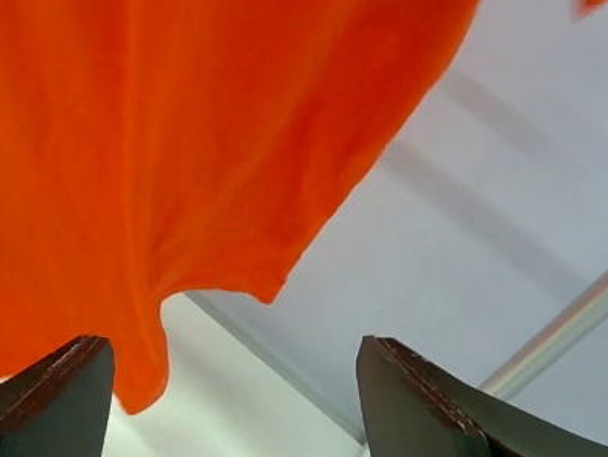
measured depth of the surface at (226,432): 647 millimetres
the surface at (605,398) distance to camera: 659 millimetres
more distant: the surface at (103,406) or the surface at (594,52): the surface at (594,52)
camera-to-surface at (331,240) distance: 697 millimetres
camera range to the surface at (571,193): 590 millimetres
sensor-to-surface at (489,268) distance: 645 millimetres
